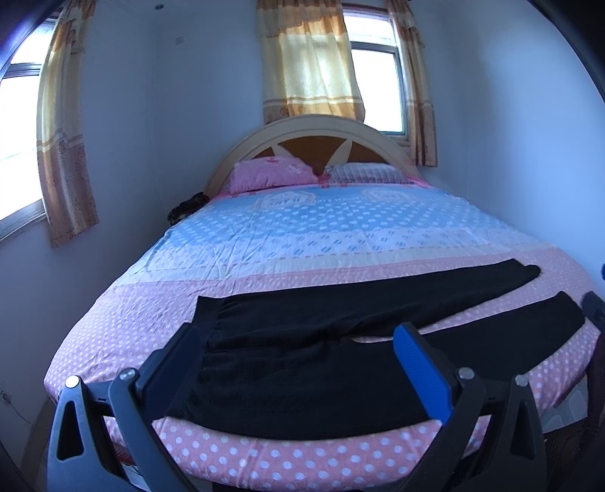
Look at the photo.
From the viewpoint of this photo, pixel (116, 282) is 584 millimeters away.
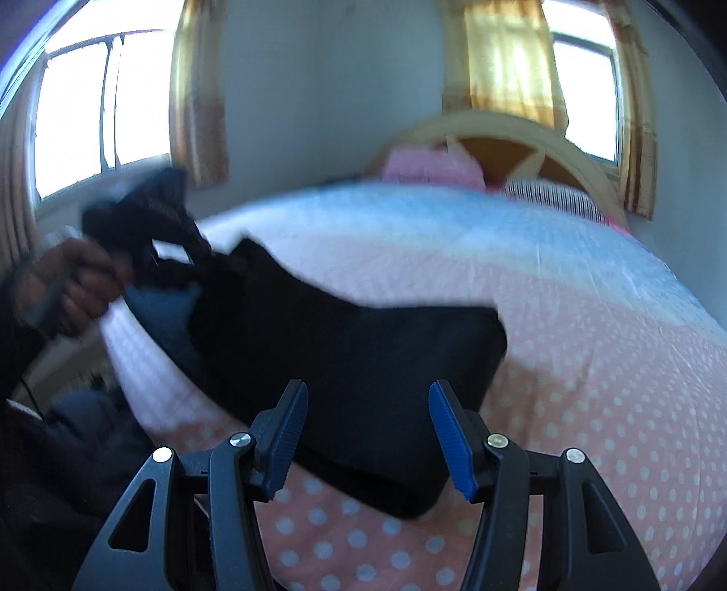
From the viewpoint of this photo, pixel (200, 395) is 187 millimeters away.
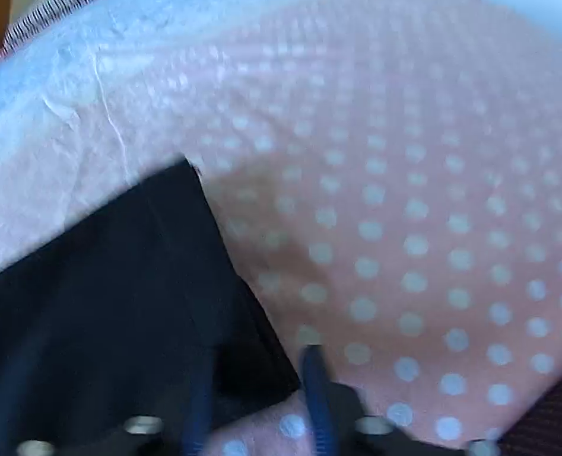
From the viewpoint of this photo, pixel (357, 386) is 124 millimeters away.
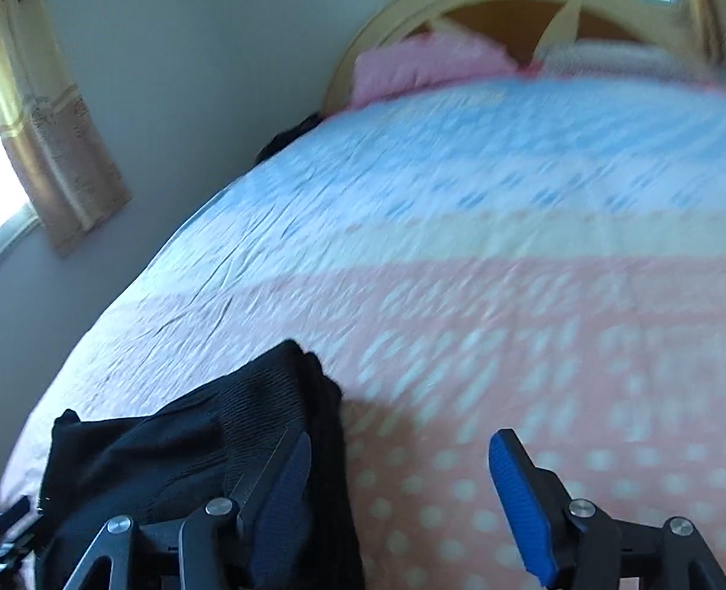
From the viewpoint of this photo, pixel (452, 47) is 1040 millimeters away.
